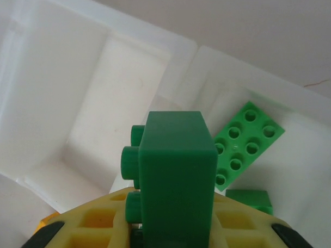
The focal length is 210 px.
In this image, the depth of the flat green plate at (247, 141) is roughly 0.15m.
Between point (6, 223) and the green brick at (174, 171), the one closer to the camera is the green brick at (174, 171).
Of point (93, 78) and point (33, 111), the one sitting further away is point (93, 78).
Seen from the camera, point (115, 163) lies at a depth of 0.21m.
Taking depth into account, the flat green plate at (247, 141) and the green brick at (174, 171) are 0.11m apart.
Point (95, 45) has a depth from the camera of 0.20m.
